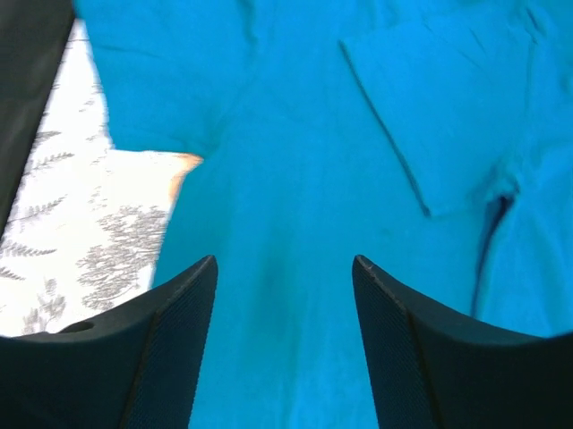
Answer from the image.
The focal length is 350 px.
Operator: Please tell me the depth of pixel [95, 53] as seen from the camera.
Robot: Around 26.8 cm.
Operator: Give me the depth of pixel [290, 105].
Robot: Around 28.7 cm.
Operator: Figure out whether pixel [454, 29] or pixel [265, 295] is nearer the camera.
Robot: Pixel [265, 295].
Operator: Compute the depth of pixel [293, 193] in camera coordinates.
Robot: Around 27.7 cm.
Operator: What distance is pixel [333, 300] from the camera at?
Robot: Around 26.9 cm.
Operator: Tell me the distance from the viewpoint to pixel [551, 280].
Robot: Around 29.2 cm.
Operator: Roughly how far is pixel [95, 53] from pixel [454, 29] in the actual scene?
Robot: Around 30.6 cm.
